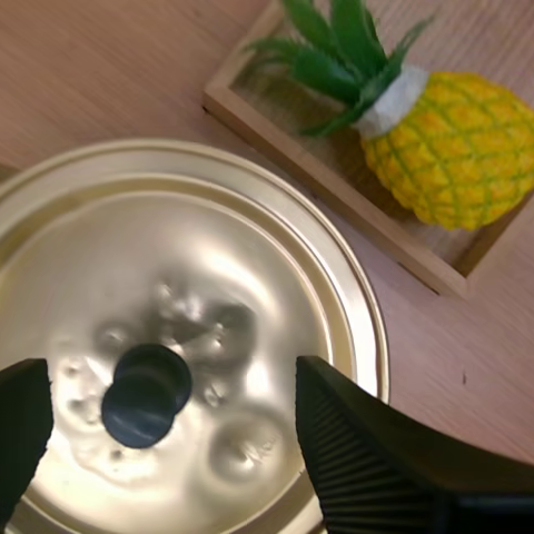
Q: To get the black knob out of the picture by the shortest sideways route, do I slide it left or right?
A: left
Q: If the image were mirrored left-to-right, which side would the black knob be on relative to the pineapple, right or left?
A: right
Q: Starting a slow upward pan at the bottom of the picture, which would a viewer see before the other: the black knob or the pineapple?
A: the black knob
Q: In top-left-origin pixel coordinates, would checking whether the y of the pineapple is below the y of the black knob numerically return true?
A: yes
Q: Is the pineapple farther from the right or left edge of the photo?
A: left
